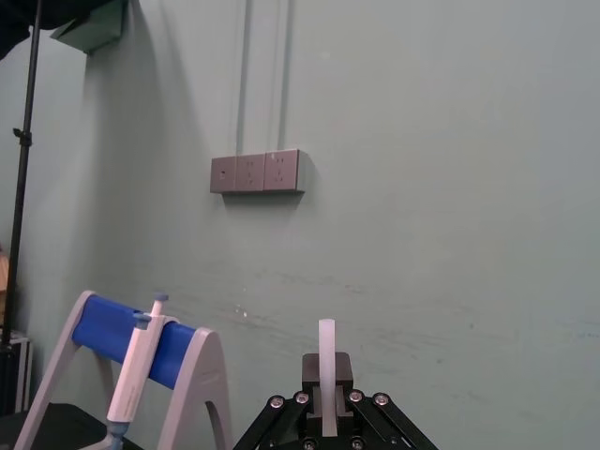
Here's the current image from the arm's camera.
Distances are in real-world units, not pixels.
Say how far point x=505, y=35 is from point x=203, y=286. Around 82.6 centimeters.
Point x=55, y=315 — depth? Around 138.9 centimeters.
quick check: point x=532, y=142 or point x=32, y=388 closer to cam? Point x=532, y=142.
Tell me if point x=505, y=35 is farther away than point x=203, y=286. Nope.
